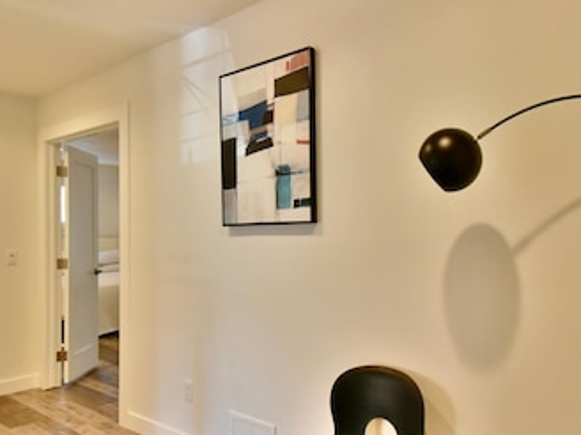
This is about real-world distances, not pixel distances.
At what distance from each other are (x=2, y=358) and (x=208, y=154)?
281 cm

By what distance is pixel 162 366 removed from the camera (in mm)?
3113

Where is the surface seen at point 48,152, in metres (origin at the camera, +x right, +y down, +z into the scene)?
(-2.06, -0.54, 4.32)

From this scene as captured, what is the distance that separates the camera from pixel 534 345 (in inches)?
61.7

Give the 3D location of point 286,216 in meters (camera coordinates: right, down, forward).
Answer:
(-0.01, 0.00, 2.34)

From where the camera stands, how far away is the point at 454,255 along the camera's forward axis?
1.78 meters

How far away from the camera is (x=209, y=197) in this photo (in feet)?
9.22

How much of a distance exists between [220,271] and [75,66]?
1.95 m

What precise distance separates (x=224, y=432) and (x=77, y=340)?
2.34 metres

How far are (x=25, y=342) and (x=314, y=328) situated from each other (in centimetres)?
320

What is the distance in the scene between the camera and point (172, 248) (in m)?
3.05

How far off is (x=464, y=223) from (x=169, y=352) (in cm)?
210

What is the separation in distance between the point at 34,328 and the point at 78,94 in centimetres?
205

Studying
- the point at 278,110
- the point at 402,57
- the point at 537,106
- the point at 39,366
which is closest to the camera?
the point at 537,106

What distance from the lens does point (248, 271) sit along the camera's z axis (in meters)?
2.56

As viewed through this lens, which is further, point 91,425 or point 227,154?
point 91,425

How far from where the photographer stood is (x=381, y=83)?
2.03 meters

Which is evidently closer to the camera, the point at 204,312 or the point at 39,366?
the point at 204,312

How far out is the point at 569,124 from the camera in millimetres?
1538

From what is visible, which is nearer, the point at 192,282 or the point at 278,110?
the point at 278,110

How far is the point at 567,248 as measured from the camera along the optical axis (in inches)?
59.7

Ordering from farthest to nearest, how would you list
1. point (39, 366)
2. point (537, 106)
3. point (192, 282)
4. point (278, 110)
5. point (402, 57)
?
point (39, 366) → point (192, 282) → point (278, 110) → point (402, 57) → point (537, 106)

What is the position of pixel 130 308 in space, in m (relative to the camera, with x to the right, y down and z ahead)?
(-1.09, 0.63, 3.35)
